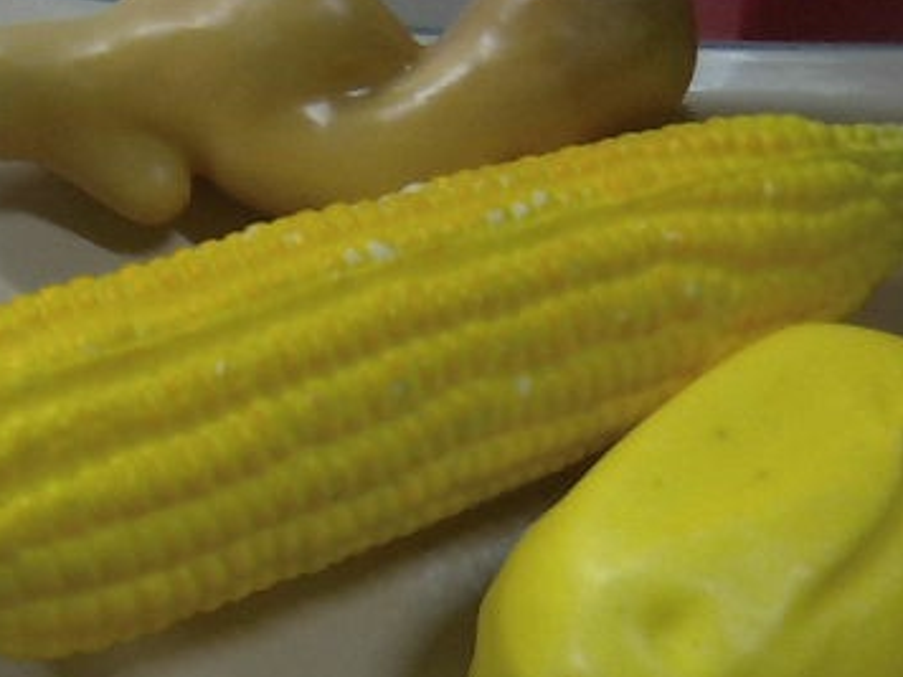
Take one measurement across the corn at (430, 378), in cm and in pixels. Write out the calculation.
Actual span ≈ 4.8 cm
Edge pixels: (371, 201), (471, 502)
Apparent span = √((471 - 371)² + (502 - 201)²) = 317 px
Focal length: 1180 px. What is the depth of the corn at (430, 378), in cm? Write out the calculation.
Depth = focal length × actual span / apparent span = 1180 × 4.8 / 317 = 17.9 cm
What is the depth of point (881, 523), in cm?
15.6
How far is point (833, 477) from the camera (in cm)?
15.7
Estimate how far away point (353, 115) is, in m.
0.204
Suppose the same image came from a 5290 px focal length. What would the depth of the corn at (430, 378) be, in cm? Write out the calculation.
Depth = focal length × actual span / apparent span = 5290 × 4.8 / 317 = 80.1 cm
